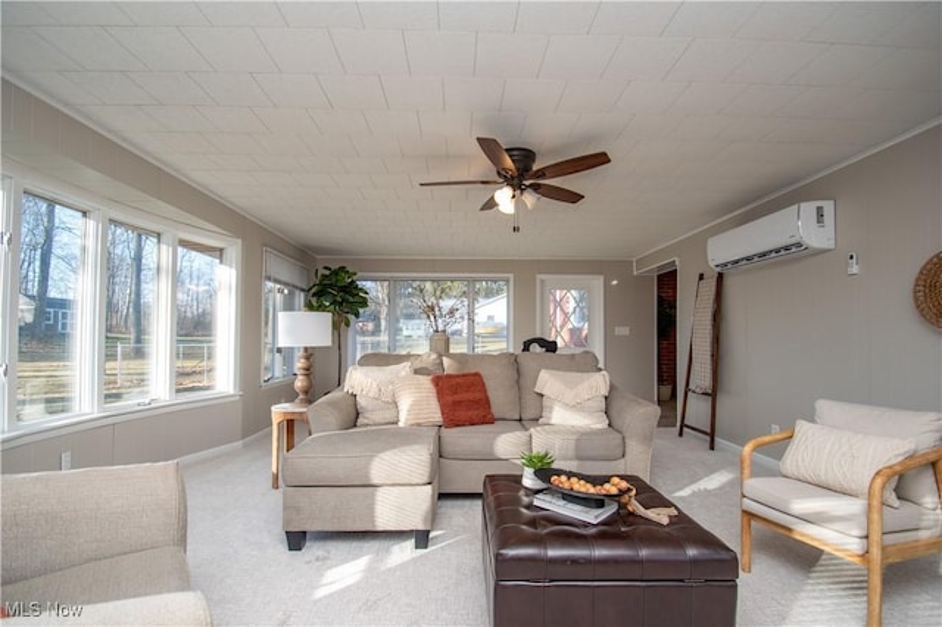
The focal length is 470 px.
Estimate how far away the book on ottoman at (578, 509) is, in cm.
189.8
